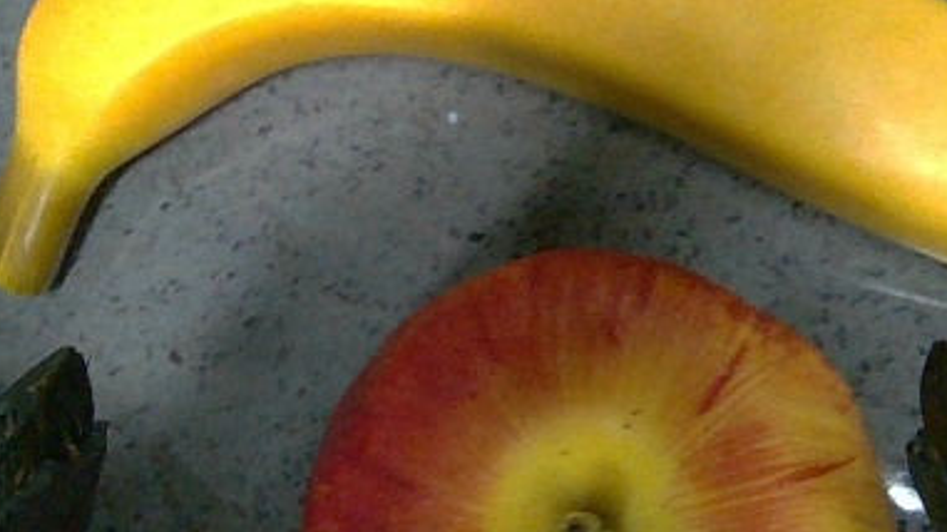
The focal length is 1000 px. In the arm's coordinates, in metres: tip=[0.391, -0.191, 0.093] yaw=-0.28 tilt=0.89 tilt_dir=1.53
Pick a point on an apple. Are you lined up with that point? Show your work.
Apple: pixel (597, 523)
Going straight down, the gripper lands at: (498, 370)
Error right in the picture ≈ 0.010 m
Error up in the picture ≈ -0.016 m
Picture right, in the arm's axes = (cos(yaw), sin(yaw)) = (cos(-0.28), sin(-0.28)) = (0.961, -0.276)
Picture up, in the arm's axes = (-sin(yaw), cos(yaw)) = (0.276, 0.961)
Move = error right * picture right + error up * picture up = 0.010 * (0.961, -0.276) + (-0.016) * (0.276, 0.961) = (0.005, -0.018) m
New position = tip + move = (0.391, -0.191) + (0.005, -0.018) = (0.396, -0.209) m
Length of the move = sqrt(0.005^2 + (-0.018)^2) = 0.019 m
Lined up (within 0.02 m)? 0.019 < 0.02, so yes
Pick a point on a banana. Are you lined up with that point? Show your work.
Banana: pixel (597, 26)
Going straight down, the gripper lands at: (498, 370)
Error right in the picture ≈ 0.011 m
Error up in the picture ≈ 0.054 m
Picture right, in the arm's axes = (cos(yaw), sin(yaw)) = (cos(-0.28), sin(-0.28)) = (0.961, -0.276)
Picture up, in the arm's axes = (-sin(yaw), cos(yaw)) = (0.276, 0.961)
Move = error right * picture right + error up * picture up = 0.011 * (0.961, -0.276) + 0.054 * (0.276, 0.961) = (0.025, 0.049) m
New position = tip + move = (0.391, -0.191) + (0.025, 0.049) = (0.416, -0.142) m
Length of the move = sqrt(0.025^2 + 0.049^2) = 0.055 m
Lined up (within 0.02 m)? 0.055 >= 0.02, so no
